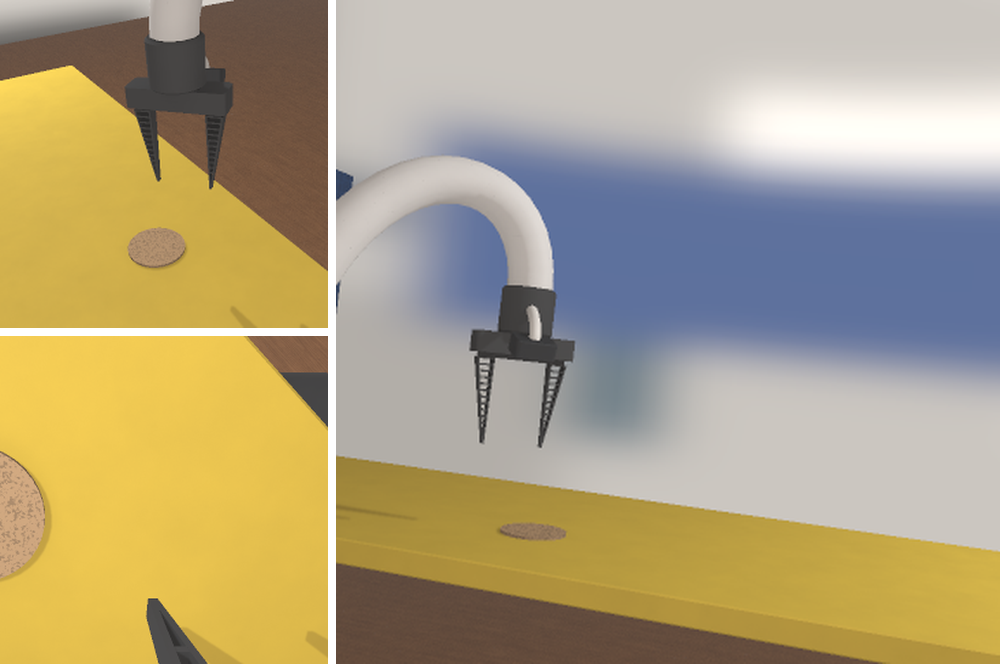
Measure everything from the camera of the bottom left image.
[request] Who is nearer to the camera, the surface at [56, 584] or the surface at [266, 629]? Tell me briefly.
[reply] the surface at [56, 584]
[request] For this image, determine the depth of the surface at [326, 443]. Use cm. No need to be exact. Tell me briefly.
[reply] About 27 cm.
[request] What distance separates the surface at [323, 352] from the camera, in cm? No need to be exact. Tell me briefly.
[reply] Close to 101 cm.
[request] What's the z-distance of the surface at [233, 515] from the camera, in cm? No need to be exact. Tell me briefly.
[reply] 27 cm, roughly.
[request] Find the real distance, not the image one, between the surface at [106, 510] and the surface at [56, 584]. Use cm. No need to be exact. Answer in a sentence.
[reply] I'd say 6 cm.
[request] Depth estimate for the surface at [106, 510], please. Use cm. No need to be exact. Tell me briefly.
[reply] Approximately 25 cm.
